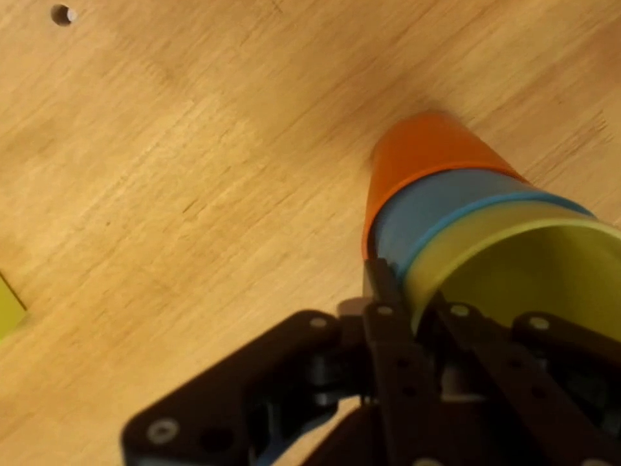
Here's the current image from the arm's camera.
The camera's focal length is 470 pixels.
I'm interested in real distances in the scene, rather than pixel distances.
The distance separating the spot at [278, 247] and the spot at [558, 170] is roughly 0.176 meters.
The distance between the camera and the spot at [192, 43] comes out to 0.235 meters.
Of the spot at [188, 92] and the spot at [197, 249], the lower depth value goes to the spot at [188, 92].
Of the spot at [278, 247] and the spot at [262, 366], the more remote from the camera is the spot at [278, 247].
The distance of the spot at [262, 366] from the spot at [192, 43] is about 0.187 meters.
